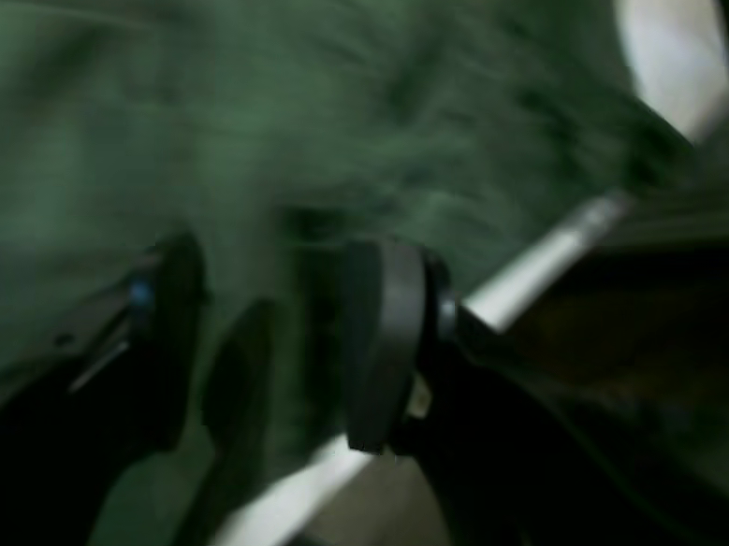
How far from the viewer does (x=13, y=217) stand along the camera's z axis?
10.3cm

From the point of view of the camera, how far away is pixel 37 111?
0.107 meters

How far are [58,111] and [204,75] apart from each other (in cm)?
4.2

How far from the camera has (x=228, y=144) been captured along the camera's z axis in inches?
5.62

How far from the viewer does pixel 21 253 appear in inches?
4.10

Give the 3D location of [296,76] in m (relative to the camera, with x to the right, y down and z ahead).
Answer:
(-0.022, -0.061, 0.159)

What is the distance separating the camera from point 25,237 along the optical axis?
10.5cm

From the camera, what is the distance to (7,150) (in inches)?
4.05

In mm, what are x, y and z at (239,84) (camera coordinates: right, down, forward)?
(-37, -55, 146)

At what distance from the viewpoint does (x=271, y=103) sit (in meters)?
0.153

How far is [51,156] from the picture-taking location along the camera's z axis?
109 mm

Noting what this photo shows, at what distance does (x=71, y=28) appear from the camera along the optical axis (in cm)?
11.3

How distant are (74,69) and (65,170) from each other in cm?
2.5

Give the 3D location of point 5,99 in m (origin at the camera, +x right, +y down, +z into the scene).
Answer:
(-0.079, -0.039, 0.102)
